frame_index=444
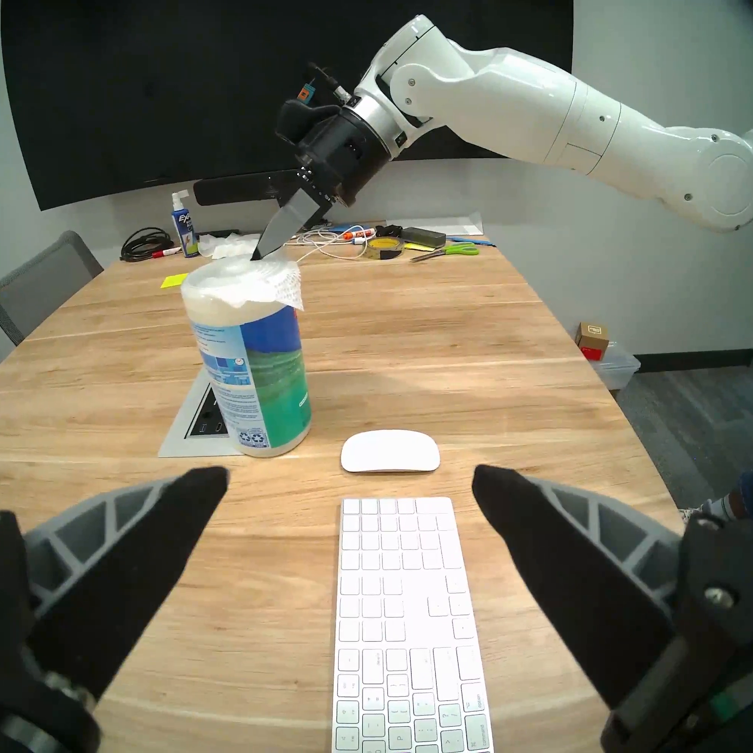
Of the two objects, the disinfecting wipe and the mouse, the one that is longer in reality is the disinfecting wipe.
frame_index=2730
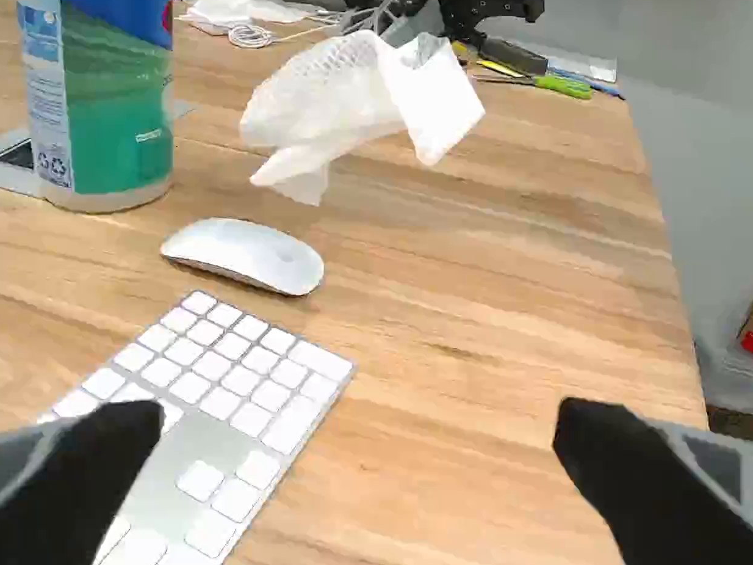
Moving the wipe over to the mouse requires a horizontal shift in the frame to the left.
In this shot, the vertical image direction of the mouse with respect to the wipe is down.
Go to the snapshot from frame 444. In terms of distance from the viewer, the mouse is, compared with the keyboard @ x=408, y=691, farther.
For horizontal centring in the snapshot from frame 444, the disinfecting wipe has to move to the right.
